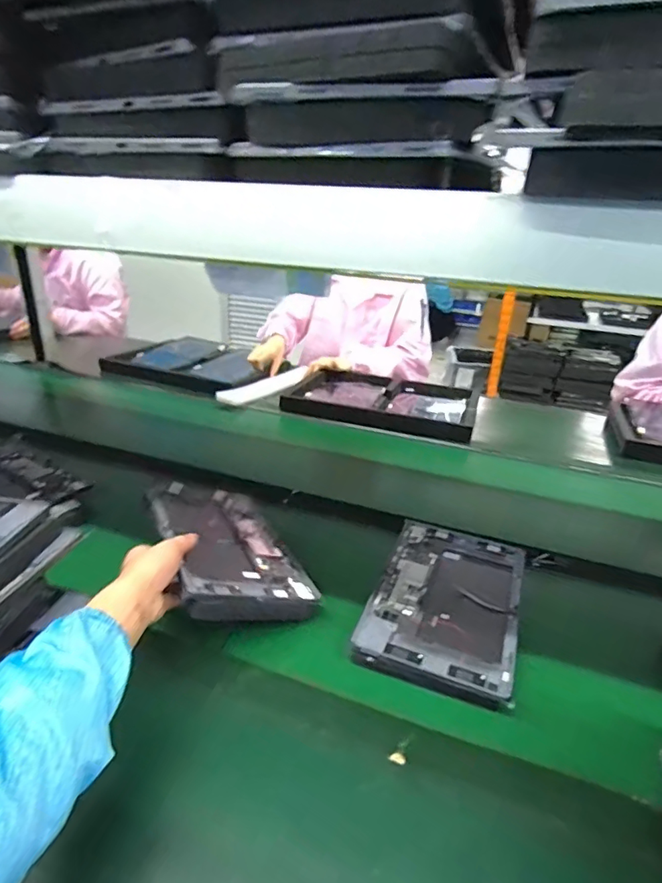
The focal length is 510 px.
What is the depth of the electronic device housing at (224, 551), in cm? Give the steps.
Edge pixels: (147, 494), (316, 611)
Physical size ≈ 26.0 cm
Apparent size = √((316 − 147)² + (611 − 494)²) = 206 px
Distance from the camera = focal length × physical size ÷ apparent size = 510 × 26.0 ÷ 206 = 64.4 cm
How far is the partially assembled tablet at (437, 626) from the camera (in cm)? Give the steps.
Edge pixels: (352, 632), (514, 683)
Physical size ≈ 20.8 cm
Apparent size = √((514 − 352)² + (683 − 632)²) = 170 px
Distance from the camera = focal length × physical size ÷ apparent size = 510 × 20.8 ÷ 170 = 62.4 cm
